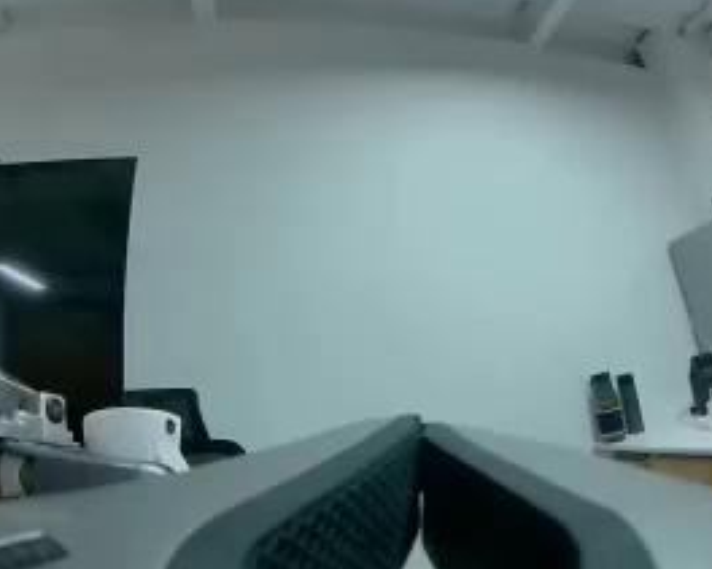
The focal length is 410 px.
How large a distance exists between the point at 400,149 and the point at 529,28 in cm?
113.1

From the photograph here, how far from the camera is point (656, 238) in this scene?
157.6 cm

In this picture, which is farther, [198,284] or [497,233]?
[497,233]

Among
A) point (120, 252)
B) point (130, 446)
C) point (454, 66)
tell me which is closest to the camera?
point (130, 446)

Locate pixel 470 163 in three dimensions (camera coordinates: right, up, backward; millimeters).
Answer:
(460, 487, -1545)

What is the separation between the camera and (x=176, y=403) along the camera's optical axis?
3.644 ft

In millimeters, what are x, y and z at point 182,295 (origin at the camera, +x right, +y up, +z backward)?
(-552, -42, -1276)

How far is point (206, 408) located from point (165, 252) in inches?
20.18

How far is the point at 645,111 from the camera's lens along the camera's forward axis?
5.982 feet

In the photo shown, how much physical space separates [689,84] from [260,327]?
2563mm

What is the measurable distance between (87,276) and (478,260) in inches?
48.85

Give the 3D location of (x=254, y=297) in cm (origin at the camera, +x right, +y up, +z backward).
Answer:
(-32.1, -4.6, -130.2)

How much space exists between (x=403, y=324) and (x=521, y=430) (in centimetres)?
53.8

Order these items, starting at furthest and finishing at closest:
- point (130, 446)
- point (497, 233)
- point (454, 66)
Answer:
1. point (454, 66)
2. point (497, 233)
3. point (130, 446)

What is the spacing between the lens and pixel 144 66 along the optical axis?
1.487 m

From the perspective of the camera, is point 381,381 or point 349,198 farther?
point 349,198

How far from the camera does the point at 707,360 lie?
1134 millimetres

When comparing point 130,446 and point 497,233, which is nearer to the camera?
point 130,446

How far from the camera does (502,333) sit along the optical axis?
4.486 feet

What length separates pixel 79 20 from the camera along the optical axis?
1.520m

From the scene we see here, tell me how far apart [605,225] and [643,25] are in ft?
5.038

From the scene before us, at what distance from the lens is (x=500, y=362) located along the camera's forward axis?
1.337m

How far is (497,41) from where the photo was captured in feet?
5.909
